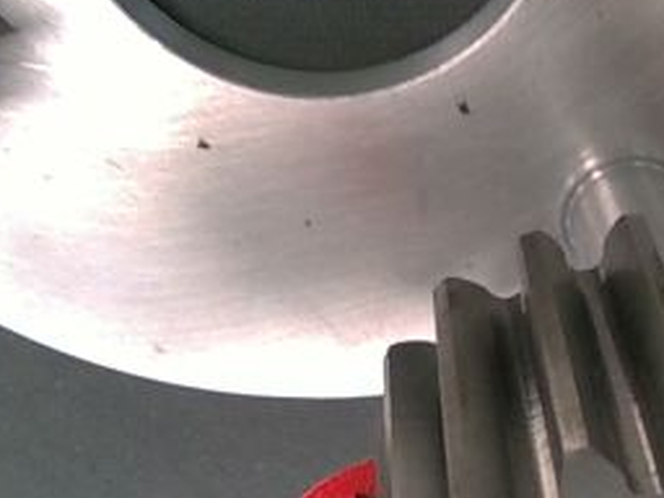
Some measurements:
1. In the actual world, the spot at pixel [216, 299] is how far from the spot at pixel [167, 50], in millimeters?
Around 31 millimeters
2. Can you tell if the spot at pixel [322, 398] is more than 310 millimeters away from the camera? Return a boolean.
False
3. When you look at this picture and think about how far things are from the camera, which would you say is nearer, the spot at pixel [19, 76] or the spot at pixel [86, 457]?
The spot at pixel [19, 76]
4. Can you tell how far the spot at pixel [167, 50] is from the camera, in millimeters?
Around 111 millimeters
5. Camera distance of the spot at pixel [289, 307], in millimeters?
Around 127 millimeters
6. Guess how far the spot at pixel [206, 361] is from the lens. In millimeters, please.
Around 132 millimeters
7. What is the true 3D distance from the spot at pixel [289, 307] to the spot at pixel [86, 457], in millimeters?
Around 44 millimeters
